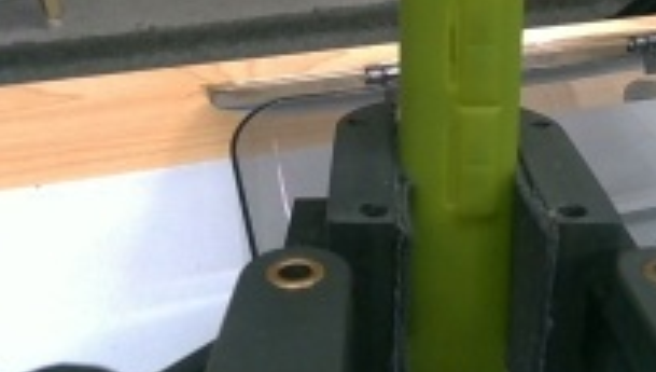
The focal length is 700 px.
The surface at <185, 88> — depth in millimeters?
Answer: 398 millimetres
The surface at <644, 169> — depth in millimeters?
Answer: 342 millimetres
The surface at <628, 276> — depth in millimeters?
Answer: 71 millimetres
The surface at <30, 53> — depth in millimeters?
Answer: 1347 millimetres
The surface at <43, 192> — depth in millimeters?
Answer: 321 millimetres
The surface at <50, 43> — depth in millimeters?
Answer: 1368 millimetres
